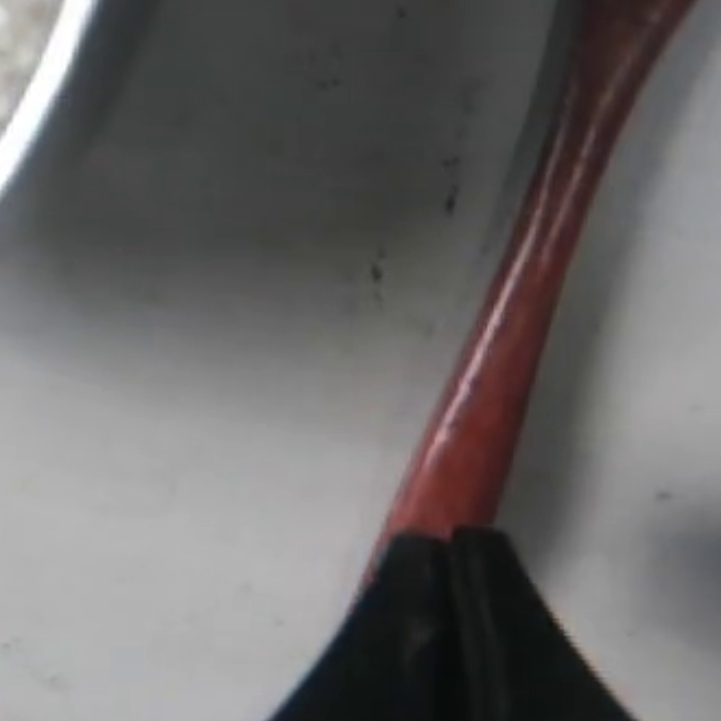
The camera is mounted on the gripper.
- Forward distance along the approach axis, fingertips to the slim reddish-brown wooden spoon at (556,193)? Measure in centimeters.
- Something like 3.2 centimeters.
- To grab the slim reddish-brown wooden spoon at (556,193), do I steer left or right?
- Right, judging by the image.
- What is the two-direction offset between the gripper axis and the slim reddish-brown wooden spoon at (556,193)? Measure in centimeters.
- Move 1.4 centimeters to the right and 3.9 centimeters up.
